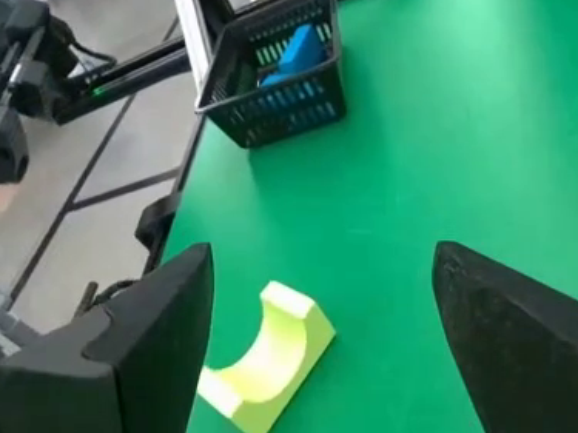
claw alignment to the yellow arch block at pixel column 267, row 359 (mm) = left: 14 / down: 102
the yellow arch block at pixel column 267, row 359 offset from the gripper tips along pointing direction (mm) = 86
